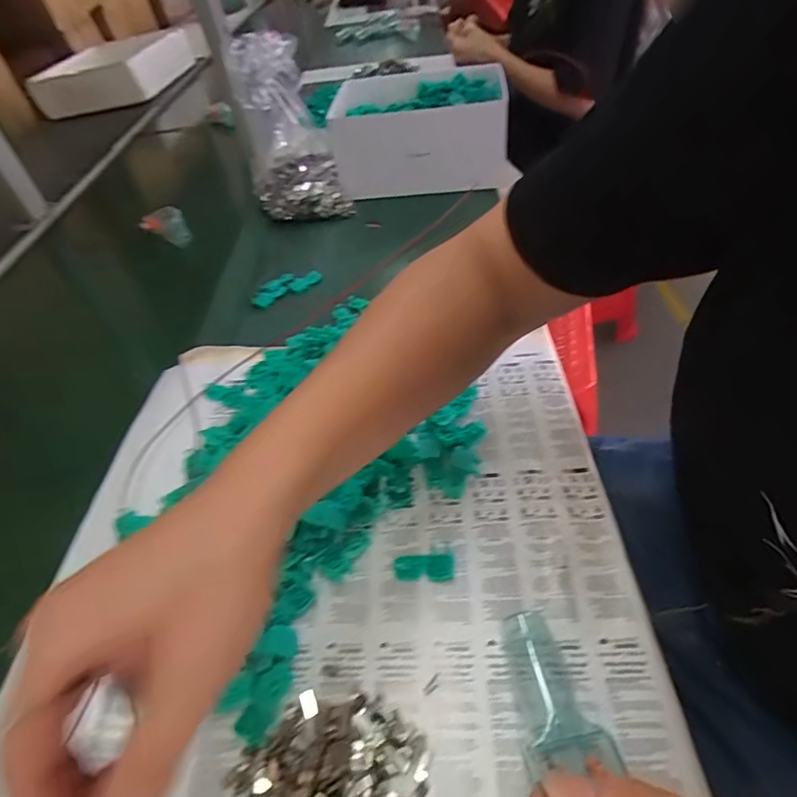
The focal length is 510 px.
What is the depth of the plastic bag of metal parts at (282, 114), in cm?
71.2
